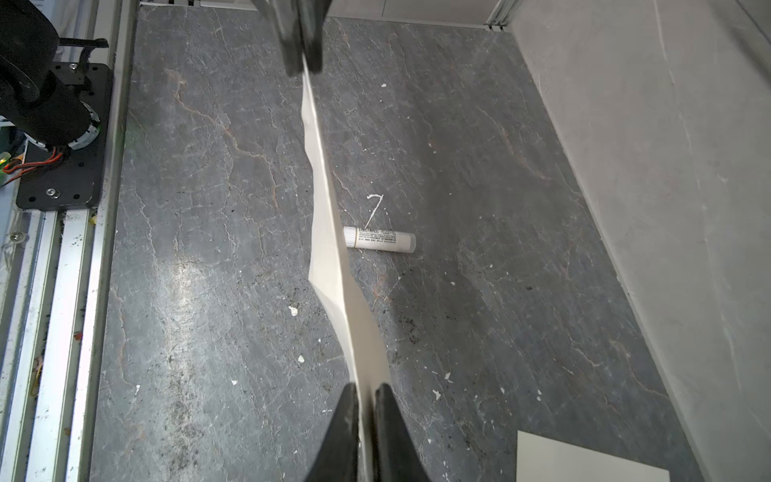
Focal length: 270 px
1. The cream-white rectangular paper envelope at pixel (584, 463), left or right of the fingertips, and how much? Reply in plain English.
Probably 0.274 metres right.
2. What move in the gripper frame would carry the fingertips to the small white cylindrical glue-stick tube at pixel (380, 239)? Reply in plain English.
You'd move 0.018 metres right, 0.068 metres down and 0.252 metres forward.
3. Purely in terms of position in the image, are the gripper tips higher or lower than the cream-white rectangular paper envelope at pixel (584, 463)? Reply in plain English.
In the image, the gripper tips appear higher than the cream-white rectangular paper envelope at pixel (584, 463).
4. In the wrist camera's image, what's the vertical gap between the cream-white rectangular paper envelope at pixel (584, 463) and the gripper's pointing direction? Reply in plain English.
Just 0.296 metres down.
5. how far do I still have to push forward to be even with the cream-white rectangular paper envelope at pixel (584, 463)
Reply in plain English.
0.120 metres or so.
